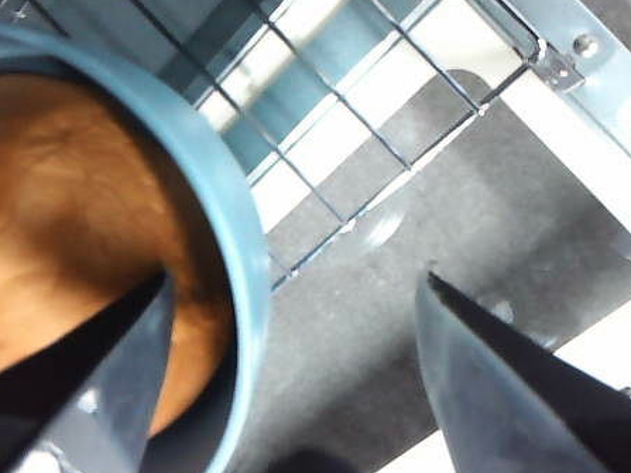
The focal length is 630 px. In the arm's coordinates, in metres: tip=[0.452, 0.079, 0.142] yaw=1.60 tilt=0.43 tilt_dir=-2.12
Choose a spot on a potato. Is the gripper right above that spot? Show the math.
Potato: at (52, 223)
Where the gripper would land: (301, 286)
Gap right in the picture ≈ -0.048 m
Gap up in the picture ≈ 0.013 m
Picture right, in the arm's axes = (cos(yaw), sin(yaw)) = (cos(1.60), sin(1.60)) = (-0.029, 1.000)
Picture up, in the arm's axes = (-sin(yaw), cos(yaw)) = (-1.000, -0.029)
Move = gap right × picture right + gap up × picture up = -0.048 × (-0.029, 1.000) + 0.013 × (-1.000, -0.029) = (-0.012, -0.048) m
Goal = tip + move = (0.452, 0.079) + (-0.012, -0.048) = (0.440, 0.031) m
Length of the move = √((-0.012)² + (-0.048)²) = 0.049 m
Lined up (within 0.02 m)? 0.049 ≥ 0.02, so no
